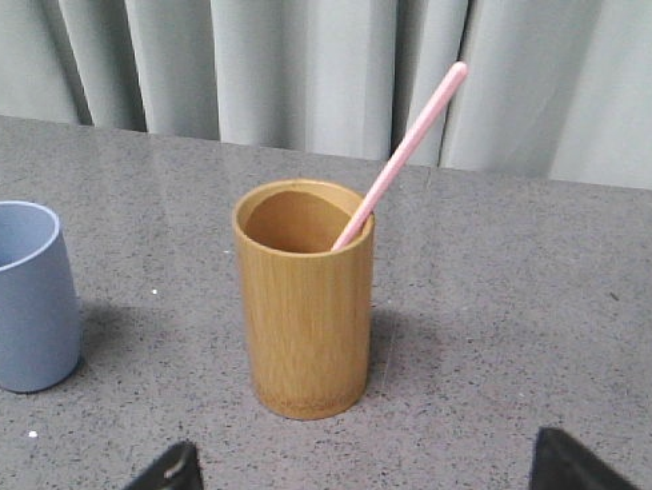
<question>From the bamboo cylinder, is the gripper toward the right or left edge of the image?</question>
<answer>right</answer>
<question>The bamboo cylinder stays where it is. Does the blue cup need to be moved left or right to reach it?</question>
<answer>right</answer>
